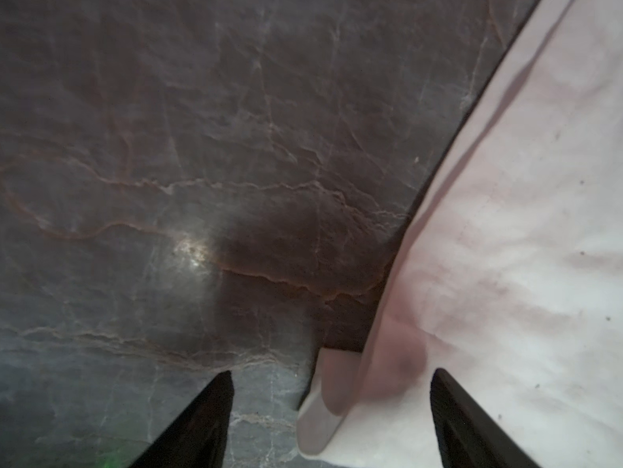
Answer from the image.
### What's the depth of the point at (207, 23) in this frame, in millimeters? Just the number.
83

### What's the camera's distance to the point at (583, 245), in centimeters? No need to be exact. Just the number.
10

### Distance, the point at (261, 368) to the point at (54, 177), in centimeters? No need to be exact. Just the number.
9

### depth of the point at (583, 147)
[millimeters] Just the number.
95

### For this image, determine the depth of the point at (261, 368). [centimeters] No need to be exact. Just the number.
11

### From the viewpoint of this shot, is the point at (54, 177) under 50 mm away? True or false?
false

